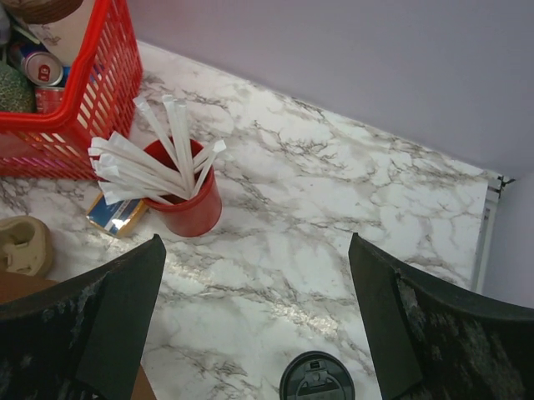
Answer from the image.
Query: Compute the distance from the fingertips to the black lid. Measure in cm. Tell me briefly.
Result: About 31.2cm from the black lid.
